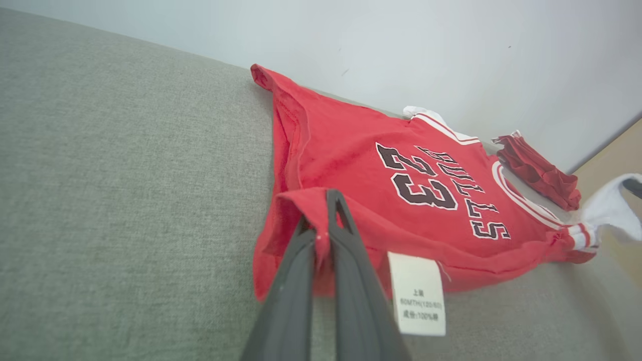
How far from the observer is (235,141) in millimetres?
205

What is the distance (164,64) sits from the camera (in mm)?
256

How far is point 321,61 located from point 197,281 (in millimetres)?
529

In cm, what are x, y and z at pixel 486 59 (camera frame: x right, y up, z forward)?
(42.2, 34.1, 61.4)

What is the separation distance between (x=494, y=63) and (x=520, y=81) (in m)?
0.133

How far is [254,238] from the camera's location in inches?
6.05

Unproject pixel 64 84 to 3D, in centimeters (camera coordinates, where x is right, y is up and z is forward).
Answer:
(-20.3, 8.5, 17.9)

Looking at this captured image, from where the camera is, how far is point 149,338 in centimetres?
10.6

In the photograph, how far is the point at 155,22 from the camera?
41.1 centimetres

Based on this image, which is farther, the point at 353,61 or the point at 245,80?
the point at 353,61

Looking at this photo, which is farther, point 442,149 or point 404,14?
point 404,14

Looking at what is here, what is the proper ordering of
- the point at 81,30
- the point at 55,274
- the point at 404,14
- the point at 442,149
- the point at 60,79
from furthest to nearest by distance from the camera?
the point at 404,14 > the point at 442,149 > the point at 81,30 > the point at 60,79 > the point at 55,274

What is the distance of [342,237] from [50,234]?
0.476ft

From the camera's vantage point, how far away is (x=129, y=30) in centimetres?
40.8

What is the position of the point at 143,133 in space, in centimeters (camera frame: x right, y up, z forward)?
(-13.0, 4.2, 17.3)

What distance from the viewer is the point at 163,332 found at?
0.359ft

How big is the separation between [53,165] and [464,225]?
0.329 meters

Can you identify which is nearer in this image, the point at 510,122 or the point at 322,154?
the point at 322,154

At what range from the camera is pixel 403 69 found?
58.8cm

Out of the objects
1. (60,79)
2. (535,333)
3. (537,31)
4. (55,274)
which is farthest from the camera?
(537,31)

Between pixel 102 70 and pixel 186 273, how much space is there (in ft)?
0.702

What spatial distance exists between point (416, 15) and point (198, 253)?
61.3cm

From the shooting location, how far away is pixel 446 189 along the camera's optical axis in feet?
0.946
